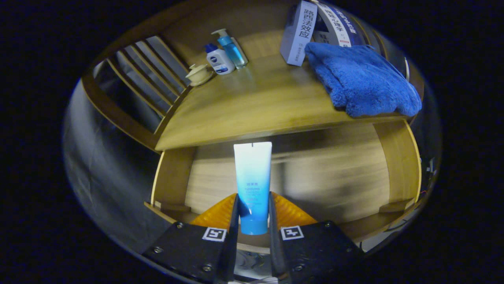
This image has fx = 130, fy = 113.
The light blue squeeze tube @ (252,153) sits 0.124 m from the camera.
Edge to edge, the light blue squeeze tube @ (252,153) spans 0.033 m.
